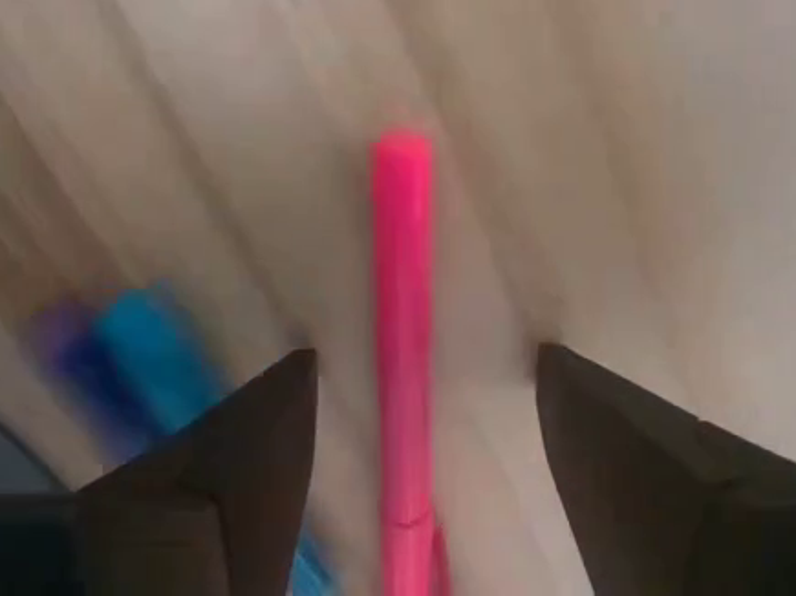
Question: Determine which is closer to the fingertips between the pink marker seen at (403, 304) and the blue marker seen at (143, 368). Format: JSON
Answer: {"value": "pink marker"}

